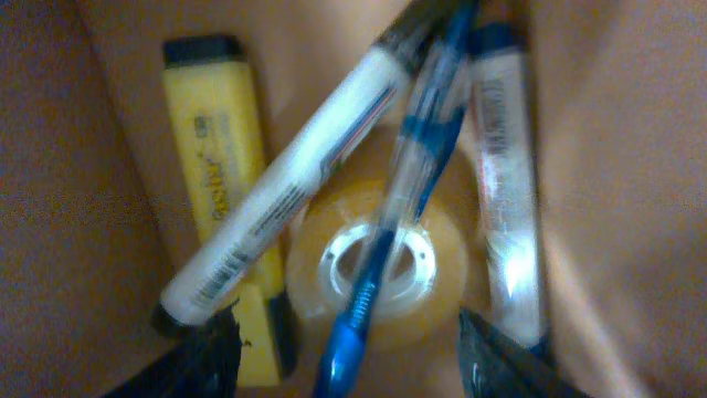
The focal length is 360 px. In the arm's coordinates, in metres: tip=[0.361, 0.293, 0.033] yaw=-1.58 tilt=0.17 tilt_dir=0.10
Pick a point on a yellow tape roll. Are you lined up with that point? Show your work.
Yellow tape roll: at (423, 287)
Where the gripper would land: (350, 305)
Offset right in the picture ≈ 0.023 m
Offset up in the picture ≈ 0.001 m
Picture right, in the arm's axes = (cos(yaw), sin(yaw)) = (cos(-1.58), sin(-1.58)) = (-0.009, -1.000)
Picture up, in the arm's axes = (-sin(yaw), cos(yaw)) = (1.000, -0.009)
Move = offset right * picture right + offset up * picture up = 0.023 * (-0.009, -1.000) + 0.001 * (1.000, -0.009) = (0.001, -0.023) m
Goal = tip + move = (0.361, 0.293) + (0.001, -0.023) = (0.362, 0.270) m
Length of the move = sqrt(0.001^2 + (-0.023)^2) = 0.023 m
Lined up (within 0.02 m)? 0.023 >= 0.02, so no
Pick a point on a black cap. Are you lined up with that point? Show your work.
Black cap: at (194, 50)
Where the gripper would land: (350, 305)
Offset right in the picture ≈ -0.046 m
Offset up in the picture ≈ 0.073 m
Picture right, in the arm's axes = (cos(yaw), sin(yaw)) = (cos(-1.58), sin(-1.58)) = (-0.009, -1.000)
Picture up, in the arm's axes = (-sin(yaw), cos(yaw)) = (1.000, -0.009)
Move = offset right * picture right + offset up * picture up = -0.046 * (-0.009, -1.000) + 0.073 * (1.000, -0.009) = (0.073, 0.045) m
Goal = tip + move = (0.361, 0.293) + (0.073, 0.045) = (0.434, 0.338) m
Length of the move = sqrt(0.073^2 + 0.045^2) = 0.086 m
Lined up (within 0.02 m)? 0.086 >= 0.02, so no
